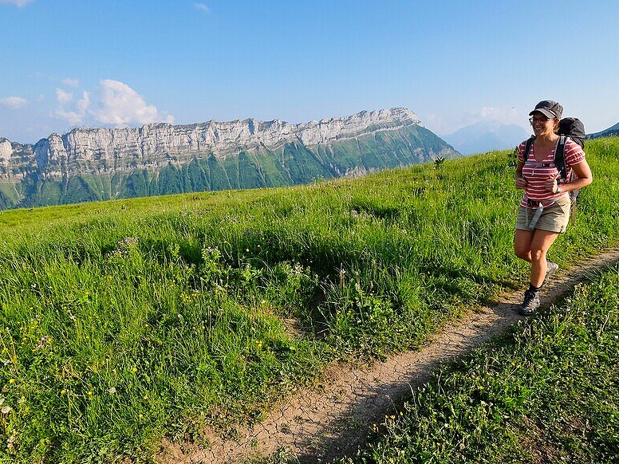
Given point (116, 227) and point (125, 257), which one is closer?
point (125, 257)

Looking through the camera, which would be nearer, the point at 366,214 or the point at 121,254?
the point at 121,254

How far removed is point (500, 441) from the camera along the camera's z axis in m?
3.31

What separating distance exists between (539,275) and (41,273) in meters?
8.01

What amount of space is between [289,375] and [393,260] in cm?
288

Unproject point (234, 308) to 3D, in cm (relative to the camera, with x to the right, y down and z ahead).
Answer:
(-106, 111, 543)

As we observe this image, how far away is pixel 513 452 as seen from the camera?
321 cm

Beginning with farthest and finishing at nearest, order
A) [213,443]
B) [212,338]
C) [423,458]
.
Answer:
[212,338]
[213,443]
[423,458]

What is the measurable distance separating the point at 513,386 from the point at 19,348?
5.64m

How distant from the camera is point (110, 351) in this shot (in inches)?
185

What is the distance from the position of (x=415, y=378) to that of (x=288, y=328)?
1.98 metres

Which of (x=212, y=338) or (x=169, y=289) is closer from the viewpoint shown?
(x=212, y=338)

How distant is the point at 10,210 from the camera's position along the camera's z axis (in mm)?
44925

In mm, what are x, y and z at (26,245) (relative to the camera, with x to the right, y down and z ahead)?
(-5984, 314, 8452)

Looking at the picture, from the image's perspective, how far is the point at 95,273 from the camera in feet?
20.5

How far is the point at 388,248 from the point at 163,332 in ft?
12.8

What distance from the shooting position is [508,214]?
340 inches

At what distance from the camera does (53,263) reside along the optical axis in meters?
6.42

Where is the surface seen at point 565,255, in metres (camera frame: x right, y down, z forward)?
(5.41, 0.51, 7.66)

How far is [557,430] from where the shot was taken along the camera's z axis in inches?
134

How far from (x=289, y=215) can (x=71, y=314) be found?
5.49 metres

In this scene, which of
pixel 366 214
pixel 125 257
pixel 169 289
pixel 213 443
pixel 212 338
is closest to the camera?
pixel 213 443

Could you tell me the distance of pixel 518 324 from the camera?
5101 mm
